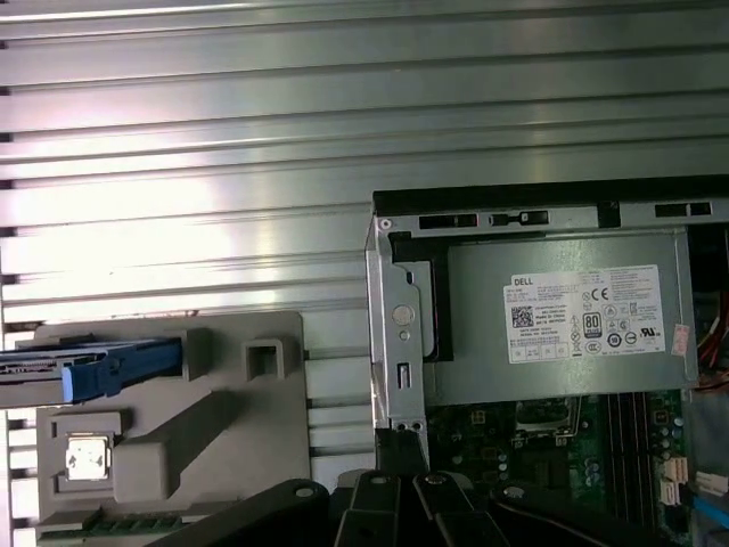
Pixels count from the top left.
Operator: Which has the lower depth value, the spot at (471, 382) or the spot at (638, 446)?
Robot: The spot at (471, 382).
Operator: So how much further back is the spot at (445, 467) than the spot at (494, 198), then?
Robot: Approx. 14.2 centimeters.
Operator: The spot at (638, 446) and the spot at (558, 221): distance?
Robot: Approx. 24.6 centimeters.
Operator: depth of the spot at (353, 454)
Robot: Approx. 37.0 centimeters.
